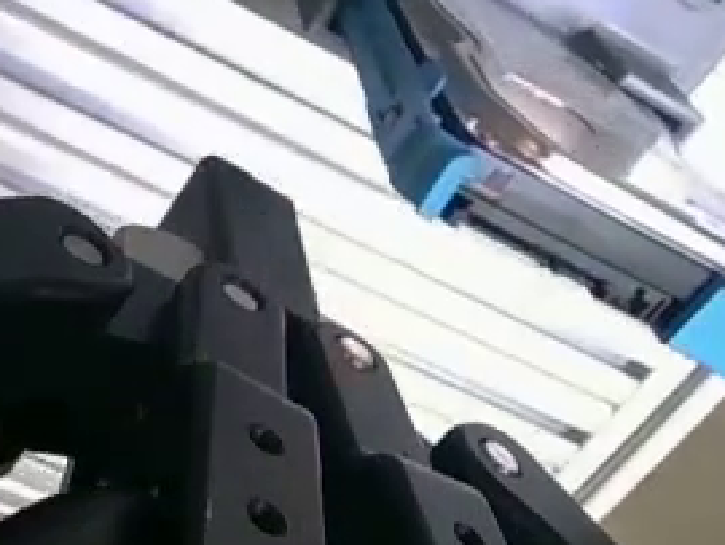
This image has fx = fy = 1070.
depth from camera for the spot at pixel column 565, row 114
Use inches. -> 10.5 inches.
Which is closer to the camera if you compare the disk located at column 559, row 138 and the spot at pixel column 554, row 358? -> The disk located at column 559, row 138.
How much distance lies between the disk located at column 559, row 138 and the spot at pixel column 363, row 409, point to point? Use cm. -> 14.4 centimeters.
